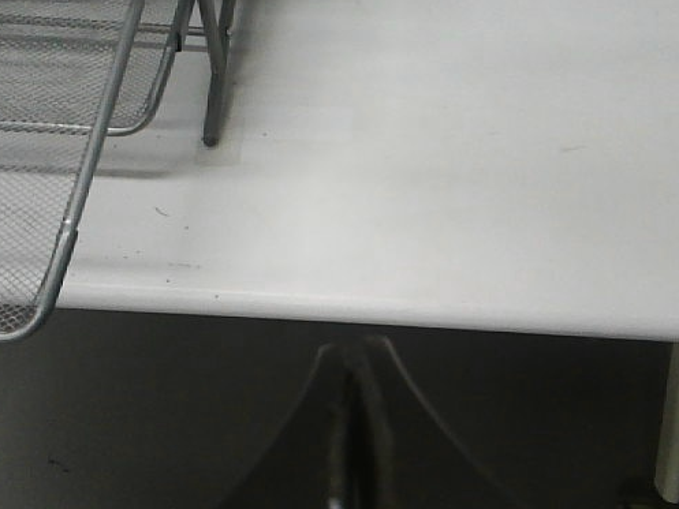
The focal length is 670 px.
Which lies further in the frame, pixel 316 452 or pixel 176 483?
pixel 176 483

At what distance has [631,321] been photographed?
0.391m

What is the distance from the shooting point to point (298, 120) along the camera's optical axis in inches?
18.29

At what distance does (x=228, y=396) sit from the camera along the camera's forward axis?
1.121 meters

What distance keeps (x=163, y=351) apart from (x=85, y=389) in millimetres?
140

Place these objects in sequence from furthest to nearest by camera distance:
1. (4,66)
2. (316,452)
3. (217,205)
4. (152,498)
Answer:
(152,498) → (4,66) → (217,205) → (316,452)

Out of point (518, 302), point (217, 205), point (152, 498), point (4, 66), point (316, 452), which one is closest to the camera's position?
point (316, 452)

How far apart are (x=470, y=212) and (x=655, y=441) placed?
76.9cm

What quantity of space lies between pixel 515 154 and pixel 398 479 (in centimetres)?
39.9

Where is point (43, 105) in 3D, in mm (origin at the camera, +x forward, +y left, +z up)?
(453, 199, 100)

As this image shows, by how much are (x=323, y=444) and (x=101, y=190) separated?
0.397 m

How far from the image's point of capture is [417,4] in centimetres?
51.3

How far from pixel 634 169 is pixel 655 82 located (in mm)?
80

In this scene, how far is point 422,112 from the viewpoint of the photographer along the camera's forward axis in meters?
0.465

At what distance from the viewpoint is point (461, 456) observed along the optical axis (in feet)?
0.258

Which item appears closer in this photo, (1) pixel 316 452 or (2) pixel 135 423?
(1) pixel 316 452

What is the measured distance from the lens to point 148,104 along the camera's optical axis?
0.406 m

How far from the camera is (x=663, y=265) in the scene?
15.99 inches

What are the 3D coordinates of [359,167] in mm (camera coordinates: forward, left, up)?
(445, -14, 58)

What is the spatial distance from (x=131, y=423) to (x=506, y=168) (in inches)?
34.09

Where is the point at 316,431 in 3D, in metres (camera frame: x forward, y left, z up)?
(0.085, 0.003, -0.022)

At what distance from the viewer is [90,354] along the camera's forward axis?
115.8 cm
